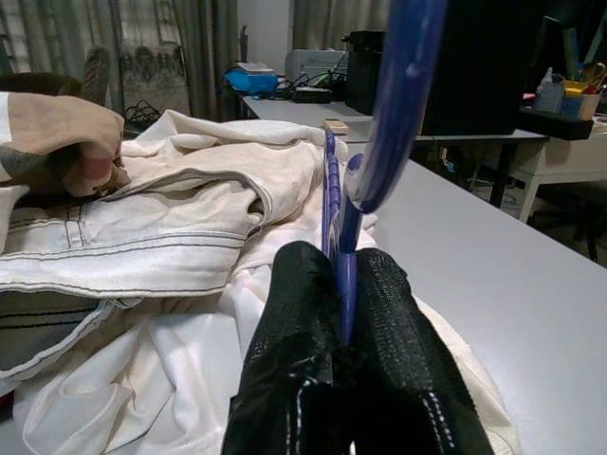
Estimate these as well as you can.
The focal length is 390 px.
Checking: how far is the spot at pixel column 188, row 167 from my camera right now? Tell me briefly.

Looks like 256 mm.

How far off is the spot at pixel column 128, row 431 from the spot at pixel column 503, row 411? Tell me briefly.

Straight line: 182 mm.

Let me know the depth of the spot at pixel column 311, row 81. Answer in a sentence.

Its depth is about 1300 mm.

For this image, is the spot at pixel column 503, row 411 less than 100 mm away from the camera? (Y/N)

N.

